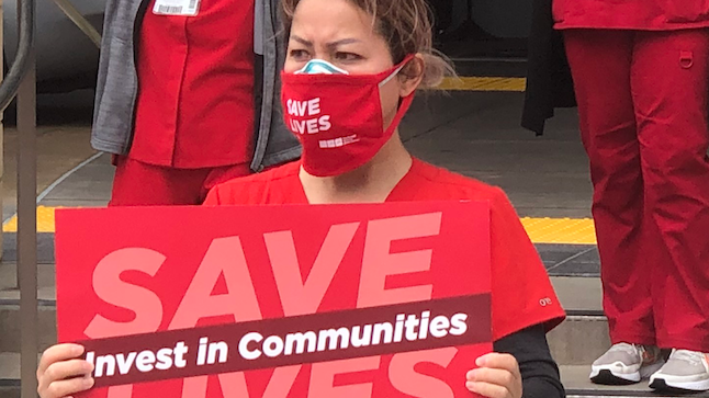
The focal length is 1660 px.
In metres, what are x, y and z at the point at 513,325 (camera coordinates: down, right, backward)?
(0.16, 0.20, -2.14)

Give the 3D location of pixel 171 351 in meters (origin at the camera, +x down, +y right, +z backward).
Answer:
(0.19, -0.22, -2.02)

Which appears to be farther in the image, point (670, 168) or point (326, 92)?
point (670, 168)

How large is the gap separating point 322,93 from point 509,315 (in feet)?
1.23

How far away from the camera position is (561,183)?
6987 mm

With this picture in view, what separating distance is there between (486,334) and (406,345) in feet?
0.32

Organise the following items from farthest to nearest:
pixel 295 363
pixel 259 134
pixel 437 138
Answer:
1. pixel 437 138
2. pixel 259 134
3. pixel 295 363

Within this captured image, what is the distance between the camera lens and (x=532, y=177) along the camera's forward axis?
7155 mm

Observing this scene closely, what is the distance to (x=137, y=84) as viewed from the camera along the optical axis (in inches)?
155

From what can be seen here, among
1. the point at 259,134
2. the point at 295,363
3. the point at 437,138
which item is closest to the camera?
the point at 295,363

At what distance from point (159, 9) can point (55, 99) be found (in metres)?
6.51

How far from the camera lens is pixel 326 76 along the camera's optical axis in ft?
6.89

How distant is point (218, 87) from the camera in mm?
3882

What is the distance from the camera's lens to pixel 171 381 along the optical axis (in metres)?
2.02

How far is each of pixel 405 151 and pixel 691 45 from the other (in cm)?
195

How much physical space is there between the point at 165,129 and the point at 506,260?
186 centimetres

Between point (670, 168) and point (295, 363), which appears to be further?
point (670, 168)

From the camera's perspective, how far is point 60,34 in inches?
356

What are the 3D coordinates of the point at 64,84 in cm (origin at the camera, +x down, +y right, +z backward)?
(-65, -165, -946)

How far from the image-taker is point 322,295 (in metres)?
2.02

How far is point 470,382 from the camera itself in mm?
1989

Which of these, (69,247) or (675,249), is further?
(675,249)

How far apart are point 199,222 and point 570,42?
2333mm
